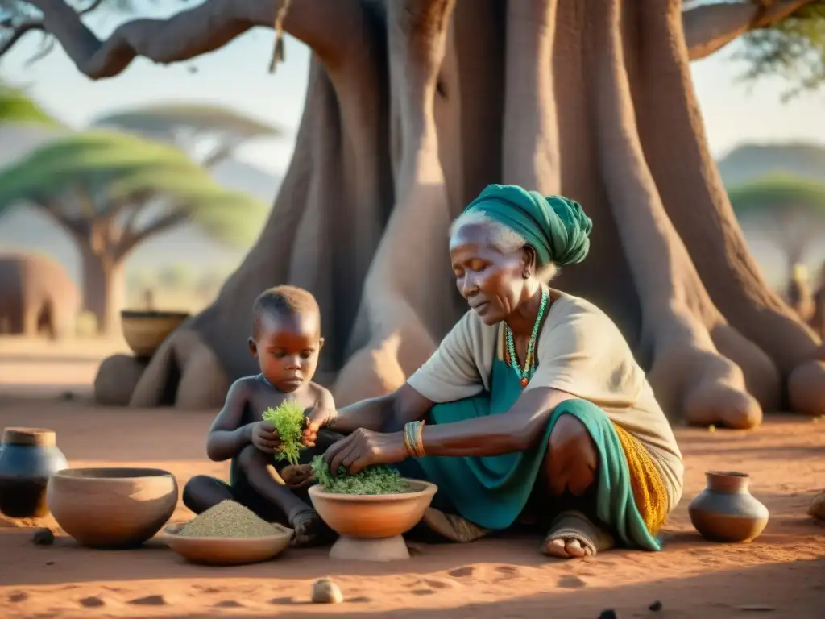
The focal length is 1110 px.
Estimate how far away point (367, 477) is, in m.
3.72
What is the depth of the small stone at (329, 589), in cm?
305.3
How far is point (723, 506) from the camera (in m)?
4.05
